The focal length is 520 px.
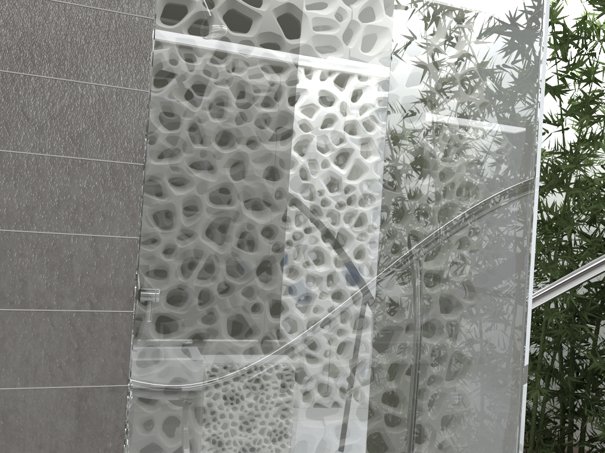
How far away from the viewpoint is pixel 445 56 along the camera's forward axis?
115cm

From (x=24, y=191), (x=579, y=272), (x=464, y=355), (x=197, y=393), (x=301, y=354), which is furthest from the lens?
(x=579, y=272)

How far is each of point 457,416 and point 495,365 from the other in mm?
146

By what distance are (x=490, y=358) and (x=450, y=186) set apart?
1.33ft

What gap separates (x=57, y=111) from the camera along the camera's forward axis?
0.90 m

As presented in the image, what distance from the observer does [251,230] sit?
3.33ft

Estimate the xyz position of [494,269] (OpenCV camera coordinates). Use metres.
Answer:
(0.44, 0.10, 1.19)

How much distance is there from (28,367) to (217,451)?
0.37 metres

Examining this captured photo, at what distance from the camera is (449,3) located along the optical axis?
45.2 inches

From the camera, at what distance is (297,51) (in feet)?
3.41

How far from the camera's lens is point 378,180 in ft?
3.60

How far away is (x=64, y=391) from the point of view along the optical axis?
91cm

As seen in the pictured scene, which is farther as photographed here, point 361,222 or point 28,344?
point 361,222

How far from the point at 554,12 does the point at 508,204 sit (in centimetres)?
315

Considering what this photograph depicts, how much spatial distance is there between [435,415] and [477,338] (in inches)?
7.6

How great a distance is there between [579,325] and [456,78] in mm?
2845

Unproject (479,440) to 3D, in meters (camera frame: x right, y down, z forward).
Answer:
(0.40, 0.48, 1.18)

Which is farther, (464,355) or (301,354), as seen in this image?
(464,355)

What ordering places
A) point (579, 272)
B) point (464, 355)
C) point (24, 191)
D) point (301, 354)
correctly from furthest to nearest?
point (579, 272)
point (464, 355)
point (301, 354)
point (24, 191)

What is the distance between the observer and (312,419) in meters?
1.06

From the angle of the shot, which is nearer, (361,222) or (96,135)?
(96,135)

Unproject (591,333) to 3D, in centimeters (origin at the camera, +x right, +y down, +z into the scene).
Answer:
(184, 68, 334)

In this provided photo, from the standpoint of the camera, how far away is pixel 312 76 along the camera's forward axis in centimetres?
105
